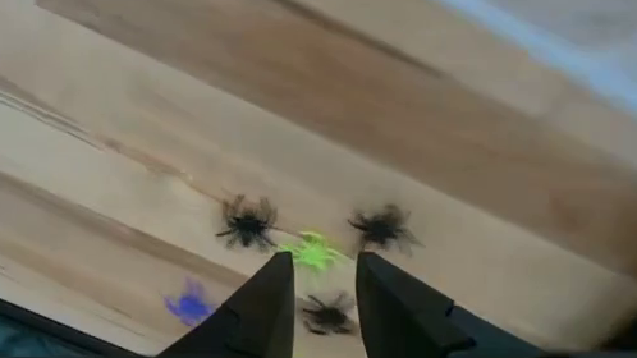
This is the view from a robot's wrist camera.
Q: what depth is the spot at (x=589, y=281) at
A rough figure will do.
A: around 20cm
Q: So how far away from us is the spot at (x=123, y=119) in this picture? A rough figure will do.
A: around 18cm
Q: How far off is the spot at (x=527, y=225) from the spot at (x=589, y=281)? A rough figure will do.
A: around 5cm
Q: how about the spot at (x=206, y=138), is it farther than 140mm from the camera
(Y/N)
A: Y
